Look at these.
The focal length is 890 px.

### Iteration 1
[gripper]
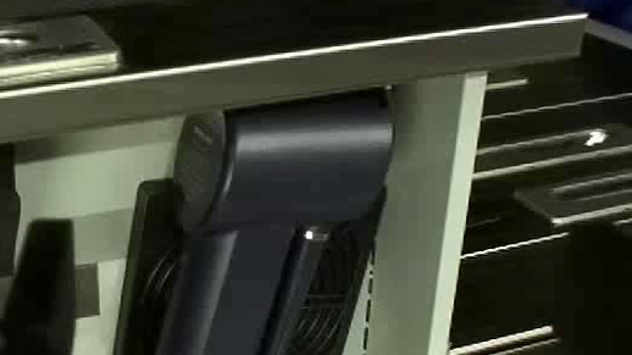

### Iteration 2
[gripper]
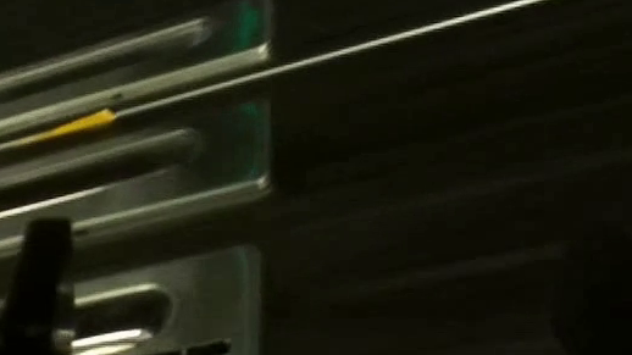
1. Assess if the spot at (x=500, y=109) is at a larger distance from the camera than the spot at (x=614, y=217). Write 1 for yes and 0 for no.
1
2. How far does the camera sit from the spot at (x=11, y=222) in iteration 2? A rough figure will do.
298 mm, roughly.
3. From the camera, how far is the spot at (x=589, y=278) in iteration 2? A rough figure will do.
Maybe 161 mm.
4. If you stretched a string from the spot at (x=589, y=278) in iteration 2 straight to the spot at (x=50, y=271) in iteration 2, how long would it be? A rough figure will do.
About 91 mm, straight-line.
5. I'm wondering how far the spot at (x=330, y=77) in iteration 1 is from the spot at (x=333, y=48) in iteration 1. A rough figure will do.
Approximately 12 mm.
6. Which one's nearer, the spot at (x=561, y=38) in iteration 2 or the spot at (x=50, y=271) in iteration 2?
I'd say the spot at (x=50, y=271) in iteration 2.
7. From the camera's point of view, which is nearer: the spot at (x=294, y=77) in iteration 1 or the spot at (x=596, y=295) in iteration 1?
The spot at (x=596, y=295) in iteration 1, I think.
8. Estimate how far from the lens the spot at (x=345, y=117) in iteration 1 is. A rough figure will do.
It's roughly 414 mm from the lens.
